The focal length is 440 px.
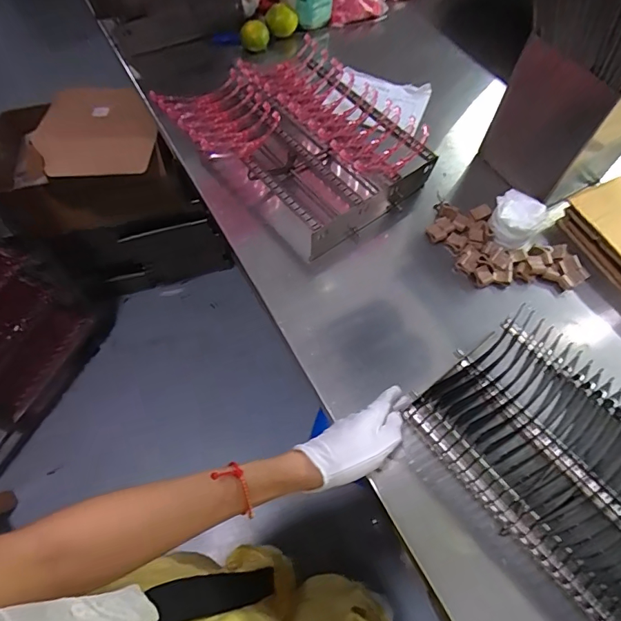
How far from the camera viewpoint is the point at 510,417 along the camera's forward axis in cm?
54.4

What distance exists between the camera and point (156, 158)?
1.022 meters

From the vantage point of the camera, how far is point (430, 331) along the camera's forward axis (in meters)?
1.219

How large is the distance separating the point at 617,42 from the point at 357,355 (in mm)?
975

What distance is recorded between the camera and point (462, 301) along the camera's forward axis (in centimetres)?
114.0

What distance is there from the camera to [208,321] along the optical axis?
1.532 metres

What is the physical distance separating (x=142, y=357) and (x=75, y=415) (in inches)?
10.58

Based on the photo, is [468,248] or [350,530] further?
[350,530]

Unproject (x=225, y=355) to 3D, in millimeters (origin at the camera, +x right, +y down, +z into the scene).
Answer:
(-296, 156, 1536)

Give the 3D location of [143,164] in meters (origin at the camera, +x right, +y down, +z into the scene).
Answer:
(-0.401, -0.351, 1.057)

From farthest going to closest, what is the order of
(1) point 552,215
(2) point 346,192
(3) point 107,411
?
(3) point 107,411, (1) point 552,215, (2) point 346,192

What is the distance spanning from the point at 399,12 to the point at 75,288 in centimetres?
113.0

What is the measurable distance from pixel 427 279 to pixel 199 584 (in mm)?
927

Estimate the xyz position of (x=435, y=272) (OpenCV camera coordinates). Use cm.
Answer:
(32.3, -9.9, 113.4)

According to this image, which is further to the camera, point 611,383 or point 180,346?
point 180,346

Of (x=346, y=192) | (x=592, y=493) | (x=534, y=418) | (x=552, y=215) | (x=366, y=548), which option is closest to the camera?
(x=592, y=493)

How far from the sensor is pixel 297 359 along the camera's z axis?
4.791ft

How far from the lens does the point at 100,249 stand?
1214mm

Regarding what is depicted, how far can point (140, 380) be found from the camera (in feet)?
4.929

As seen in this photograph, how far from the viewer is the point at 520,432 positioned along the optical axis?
1.761ft

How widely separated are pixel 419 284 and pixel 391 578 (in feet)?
2.500

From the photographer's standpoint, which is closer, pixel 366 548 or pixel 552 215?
pixel 552 215

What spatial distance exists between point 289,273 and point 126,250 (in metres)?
0.484
